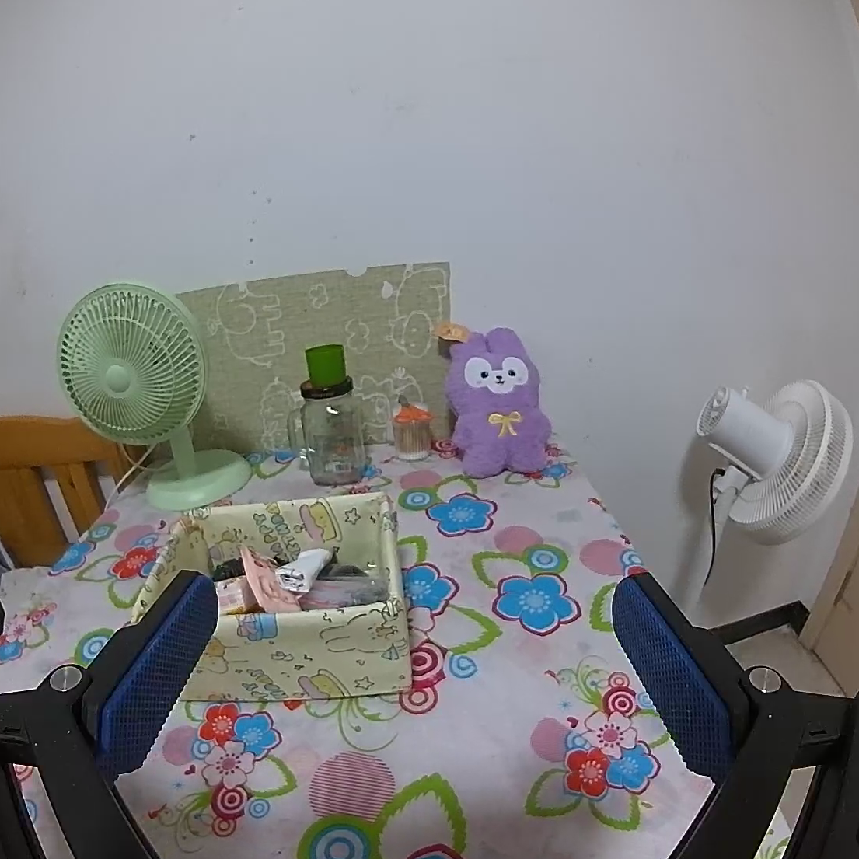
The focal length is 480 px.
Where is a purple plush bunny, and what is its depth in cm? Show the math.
Pixel: (501, 431)
Edge pixels: (452, 407), (538, 396)
Size in pixels = sqrt((538 - 452)**2 + (407 - 396)**2) = 87 px
Actual size ~ 12.1 cm
Depth = focal length * actual size / size in pixels = 480 * 12.1 / 87 = 66.8 cm
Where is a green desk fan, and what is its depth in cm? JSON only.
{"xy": [130, 350], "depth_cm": 48.8}
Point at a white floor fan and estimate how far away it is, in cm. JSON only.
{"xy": [790, 445], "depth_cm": 58.6}
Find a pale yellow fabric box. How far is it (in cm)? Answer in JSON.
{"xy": [337, 652], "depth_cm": 29.9}
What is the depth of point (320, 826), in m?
0.22
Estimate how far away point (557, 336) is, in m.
0.73
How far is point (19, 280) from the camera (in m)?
0.64
